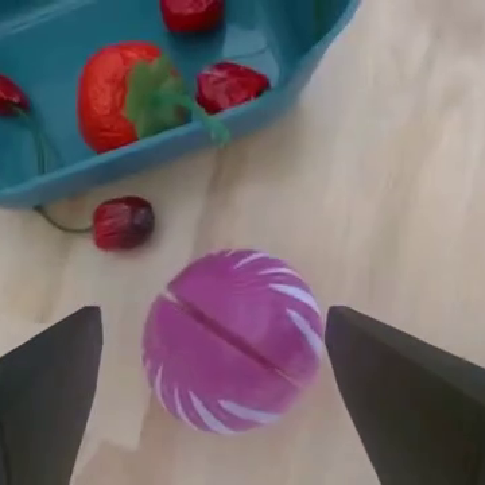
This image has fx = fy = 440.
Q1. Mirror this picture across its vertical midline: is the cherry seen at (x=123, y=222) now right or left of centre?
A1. right

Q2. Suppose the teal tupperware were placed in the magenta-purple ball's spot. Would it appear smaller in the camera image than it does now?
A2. no

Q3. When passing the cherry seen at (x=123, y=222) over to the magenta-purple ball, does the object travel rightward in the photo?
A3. yes

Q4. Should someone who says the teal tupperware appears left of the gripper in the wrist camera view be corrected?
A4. no

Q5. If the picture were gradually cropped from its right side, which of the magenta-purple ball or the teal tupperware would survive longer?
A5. the teal tupperware

